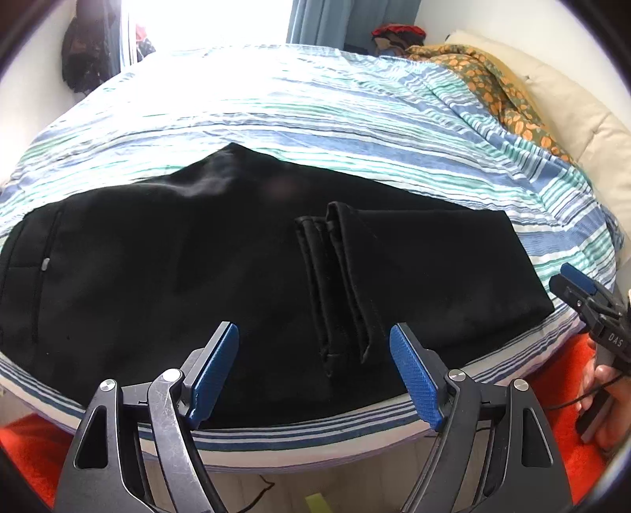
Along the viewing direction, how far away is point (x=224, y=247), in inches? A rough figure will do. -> 8 inches
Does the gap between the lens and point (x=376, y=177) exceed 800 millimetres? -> nope
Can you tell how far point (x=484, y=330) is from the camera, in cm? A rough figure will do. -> 20 centimetres
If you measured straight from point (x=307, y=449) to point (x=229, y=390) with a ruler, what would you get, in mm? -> 69 millimetres
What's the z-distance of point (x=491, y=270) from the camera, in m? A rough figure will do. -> 0.23 metres
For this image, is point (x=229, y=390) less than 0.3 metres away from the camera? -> yep
